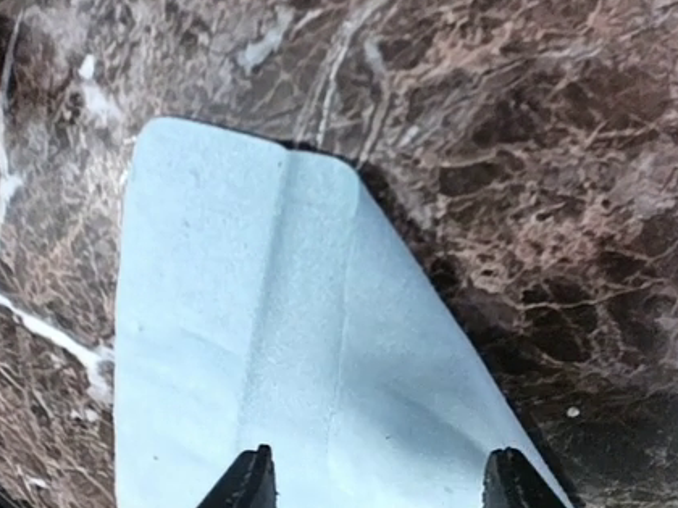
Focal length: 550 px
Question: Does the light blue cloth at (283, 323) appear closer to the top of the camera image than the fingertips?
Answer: Yes

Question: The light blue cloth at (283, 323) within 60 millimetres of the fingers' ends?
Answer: Yes

